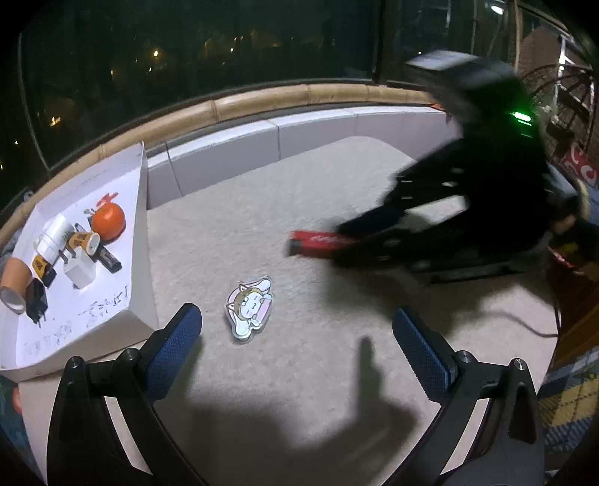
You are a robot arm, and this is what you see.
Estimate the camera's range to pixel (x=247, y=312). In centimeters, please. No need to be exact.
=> 13 centimeters.
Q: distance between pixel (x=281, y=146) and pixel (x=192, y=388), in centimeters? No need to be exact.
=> 40 centimeters.
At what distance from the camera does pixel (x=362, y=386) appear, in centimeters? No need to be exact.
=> 11 centimeters.
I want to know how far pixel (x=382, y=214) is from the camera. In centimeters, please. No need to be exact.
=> 15 centimeters.
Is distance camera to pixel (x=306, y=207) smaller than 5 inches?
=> No.
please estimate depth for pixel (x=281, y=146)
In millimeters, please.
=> 405 millimeters.
